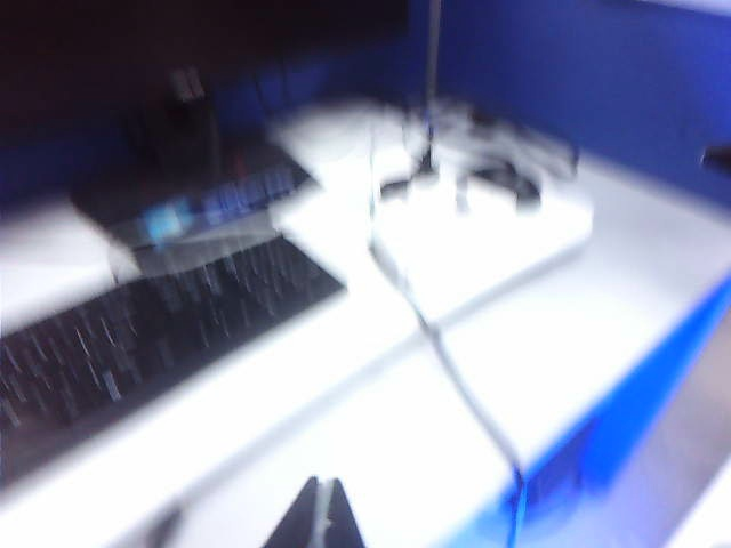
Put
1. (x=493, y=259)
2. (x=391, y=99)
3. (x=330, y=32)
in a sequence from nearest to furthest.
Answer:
(x=493, y=259) → (x=330, y=32) → (x=391, y=99)

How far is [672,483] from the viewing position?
1182mm

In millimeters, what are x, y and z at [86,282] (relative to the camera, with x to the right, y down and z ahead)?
(-276, 7, 498)

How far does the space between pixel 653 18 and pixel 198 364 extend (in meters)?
0.670

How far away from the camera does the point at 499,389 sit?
466 millimetres

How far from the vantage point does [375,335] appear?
0.446 metres

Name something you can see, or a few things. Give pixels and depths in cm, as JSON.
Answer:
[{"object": "socket", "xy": [492, 228], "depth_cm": 54.8}]

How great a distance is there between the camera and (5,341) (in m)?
0.416

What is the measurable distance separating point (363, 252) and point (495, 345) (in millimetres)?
159

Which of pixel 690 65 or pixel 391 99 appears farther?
pixel 391 99

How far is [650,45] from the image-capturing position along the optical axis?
66.6 centimetres

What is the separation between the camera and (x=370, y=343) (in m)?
0.440

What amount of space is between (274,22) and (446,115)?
40.7 cm

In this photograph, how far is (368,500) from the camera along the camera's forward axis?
0.386 meters

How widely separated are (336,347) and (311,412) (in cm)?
6.1

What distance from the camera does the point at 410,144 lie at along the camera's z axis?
70.1 centimetres

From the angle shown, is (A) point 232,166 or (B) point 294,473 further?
(A) point 232,166

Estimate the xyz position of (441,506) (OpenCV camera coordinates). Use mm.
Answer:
(49, 170, 383)
